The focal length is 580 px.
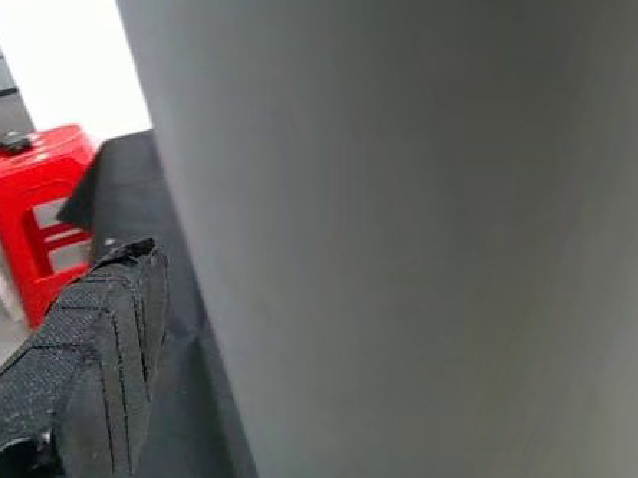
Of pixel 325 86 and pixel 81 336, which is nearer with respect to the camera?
pixel 325 86

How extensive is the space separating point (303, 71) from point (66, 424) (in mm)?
46

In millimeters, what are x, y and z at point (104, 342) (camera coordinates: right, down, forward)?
(-27, 13, 73)

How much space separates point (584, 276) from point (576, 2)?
2.4cm

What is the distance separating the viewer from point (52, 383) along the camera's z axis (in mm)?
65

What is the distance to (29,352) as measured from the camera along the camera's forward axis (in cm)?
7.1

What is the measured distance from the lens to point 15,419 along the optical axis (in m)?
0.06

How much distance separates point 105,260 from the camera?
0.321 feet

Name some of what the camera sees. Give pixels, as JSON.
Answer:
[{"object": "red stool", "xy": [36, 203]}]

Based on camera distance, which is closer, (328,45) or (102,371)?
(328,45)

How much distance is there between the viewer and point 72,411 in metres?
0.06

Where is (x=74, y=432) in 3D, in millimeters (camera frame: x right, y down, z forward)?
(-27, 22, 64)

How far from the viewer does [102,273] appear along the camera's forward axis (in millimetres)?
89

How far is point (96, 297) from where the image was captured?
0.263ft

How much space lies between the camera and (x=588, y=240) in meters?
0.05

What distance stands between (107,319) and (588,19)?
0.07 metres
